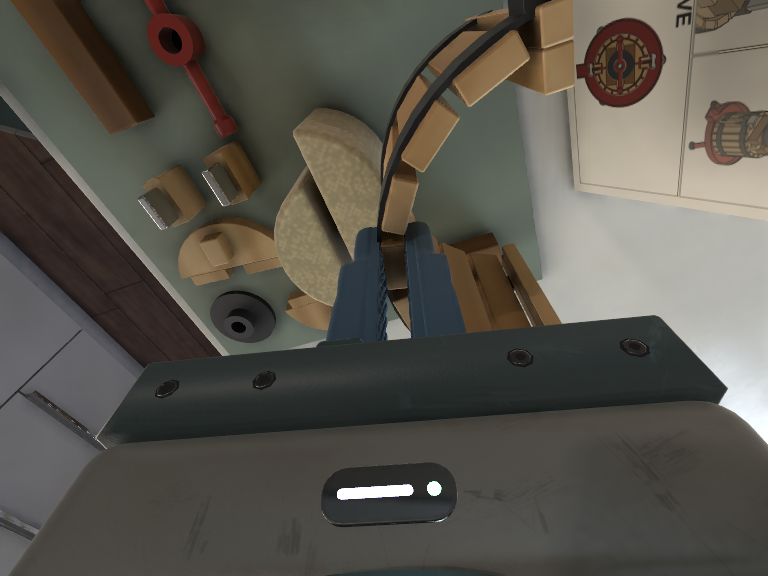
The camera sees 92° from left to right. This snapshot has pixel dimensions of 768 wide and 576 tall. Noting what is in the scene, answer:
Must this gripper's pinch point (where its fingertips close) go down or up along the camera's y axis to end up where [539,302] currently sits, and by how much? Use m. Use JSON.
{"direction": "down", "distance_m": 0.027}

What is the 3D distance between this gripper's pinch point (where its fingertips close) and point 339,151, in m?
0.128

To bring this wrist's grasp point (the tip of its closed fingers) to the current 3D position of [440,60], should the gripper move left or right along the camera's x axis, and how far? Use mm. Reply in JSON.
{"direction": "right", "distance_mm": 20}

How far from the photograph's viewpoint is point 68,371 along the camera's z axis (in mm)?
1277

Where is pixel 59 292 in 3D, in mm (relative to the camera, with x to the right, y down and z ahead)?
(-1216, 17, 1379)

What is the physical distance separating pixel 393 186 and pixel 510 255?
151mm

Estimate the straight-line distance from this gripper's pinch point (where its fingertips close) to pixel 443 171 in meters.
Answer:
0.226

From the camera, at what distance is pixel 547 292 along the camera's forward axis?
17.79 inches

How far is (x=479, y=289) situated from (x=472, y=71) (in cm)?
15.7

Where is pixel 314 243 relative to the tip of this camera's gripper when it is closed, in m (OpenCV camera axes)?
(-0.062, -0.017, 0.138)

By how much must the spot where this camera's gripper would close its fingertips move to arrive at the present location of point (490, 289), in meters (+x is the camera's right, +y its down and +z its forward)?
(0.064, 0.020, 0.077)

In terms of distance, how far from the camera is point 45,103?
0.331m

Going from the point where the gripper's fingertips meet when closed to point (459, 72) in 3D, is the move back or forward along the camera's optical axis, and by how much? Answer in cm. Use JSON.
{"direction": "back", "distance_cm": 5.1}

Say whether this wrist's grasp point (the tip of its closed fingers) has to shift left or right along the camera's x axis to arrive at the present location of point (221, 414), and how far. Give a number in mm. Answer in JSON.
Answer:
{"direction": "left", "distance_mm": 35}

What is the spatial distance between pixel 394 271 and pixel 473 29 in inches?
5.22

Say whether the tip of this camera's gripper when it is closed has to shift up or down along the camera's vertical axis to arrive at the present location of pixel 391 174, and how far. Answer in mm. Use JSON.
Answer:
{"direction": "up", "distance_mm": 21}

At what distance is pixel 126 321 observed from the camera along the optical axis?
4.837 feet

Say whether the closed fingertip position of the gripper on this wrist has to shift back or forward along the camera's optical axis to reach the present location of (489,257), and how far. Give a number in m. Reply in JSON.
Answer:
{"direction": "forward", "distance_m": 0.112}

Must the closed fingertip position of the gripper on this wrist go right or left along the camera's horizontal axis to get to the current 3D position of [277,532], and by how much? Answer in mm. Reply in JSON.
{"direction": "left", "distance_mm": 19}

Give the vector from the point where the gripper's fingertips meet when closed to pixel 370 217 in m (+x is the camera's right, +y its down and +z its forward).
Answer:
(-0.015, -0.036, 0.124)
